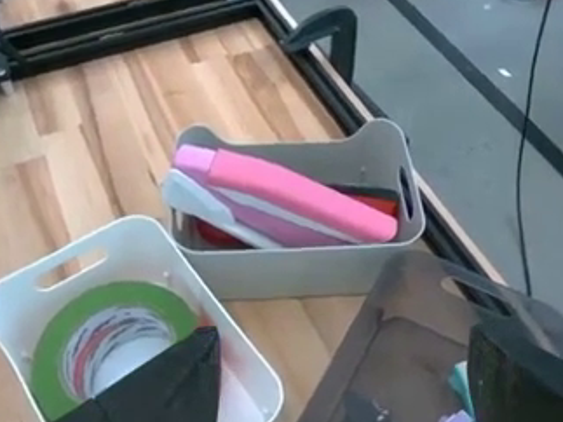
Q1. Tap the pink stapler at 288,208 on its side nearest the tape. Does it scoot right or left as the camera sees it?
A1. right

Q2. Should I tell a person facing the camera to turn to their right from the pink stapler to find the tape?
A2. yes

Q3. Plotting raw top-origin pixel (x, y) centers on a standard y-up chart, which point sits nearer the chart's top, the tape or the pink stapler?
A3. the tape

Q4. Suppose the image is rotated 180 degrees. Which of the pink stapler or the tape would end up nearer the top edge?
A4. the tape

Q5. Would taping a card over the right half of the image leave the white bin at 145,258 mostly uncovered?
A5. yes

